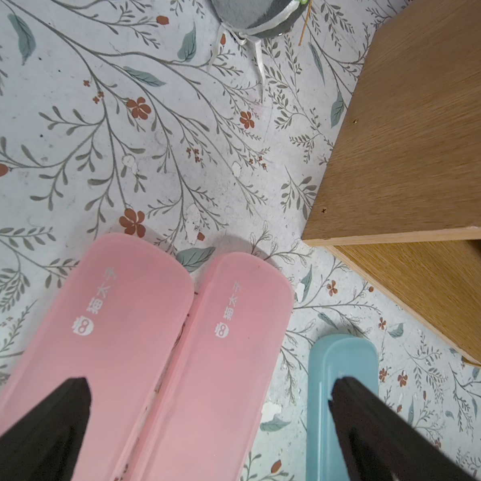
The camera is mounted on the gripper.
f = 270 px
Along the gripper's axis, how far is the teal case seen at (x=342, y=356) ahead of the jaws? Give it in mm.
108 millimeters
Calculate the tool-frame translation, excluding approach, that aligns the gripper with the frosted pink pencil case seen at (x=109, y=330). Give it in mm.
Left by 63 millimeters and down by 27 millimeters
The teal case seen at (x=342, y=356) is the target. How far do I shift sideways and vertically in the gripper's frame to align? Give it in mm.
Right by 111 millimeters and down by 108 millimeters
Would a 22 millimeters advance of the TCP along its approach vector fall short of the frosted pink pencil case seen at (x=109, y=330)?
Yes
